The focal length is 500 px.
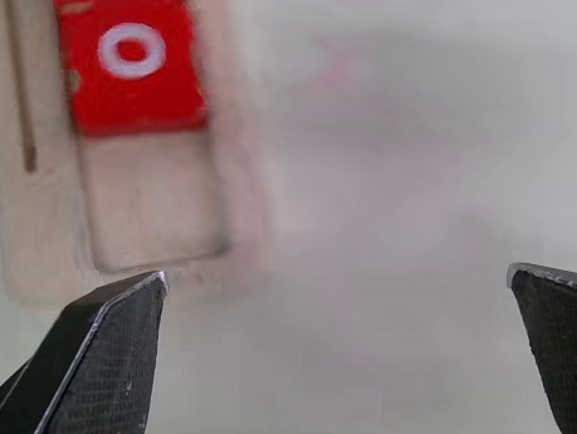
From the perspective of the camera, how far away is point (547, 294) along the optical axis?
0.085m

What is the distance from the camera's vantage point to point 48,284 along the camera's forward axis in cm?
10.7

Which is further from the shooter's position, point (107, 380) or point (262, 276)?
point (262, 276)

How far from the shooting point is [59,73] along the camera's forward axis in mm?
117

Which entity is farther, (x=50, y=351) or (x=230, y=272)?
(x=230, y=272)

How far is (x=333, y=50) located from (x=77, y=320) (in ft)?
0.315

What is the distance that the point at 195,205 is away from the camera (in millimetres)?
117

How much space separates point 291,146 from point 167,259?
0.041 m

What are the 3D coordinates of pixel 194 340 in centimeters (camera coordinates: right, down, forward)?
(-2.1, 2.8, 10.9)

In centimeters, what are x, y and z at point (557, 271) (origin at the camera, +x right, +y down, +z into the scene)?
(5.0, 1.0, 9.0)

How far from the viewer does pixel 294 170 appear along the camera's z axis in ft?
0.404

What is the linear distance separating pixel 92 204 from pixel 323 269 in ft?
0.181

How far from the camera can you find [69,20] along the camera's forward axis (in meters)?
0.117

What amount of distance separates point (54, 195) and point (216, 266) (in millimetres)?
39

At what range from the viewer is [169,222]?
0.376ft

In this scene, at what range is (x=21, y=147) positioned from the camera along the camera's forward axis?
4.44 inches

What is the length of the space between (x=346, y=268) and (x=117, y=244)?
5.3 cm

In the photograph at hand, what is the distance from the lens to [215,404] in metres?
0.104

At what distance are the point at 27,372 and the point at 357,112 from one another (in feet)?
0.321

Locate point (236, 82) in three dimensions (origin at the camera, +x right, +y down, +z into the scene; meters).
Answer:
(-0.013, -0.033, 0.125)
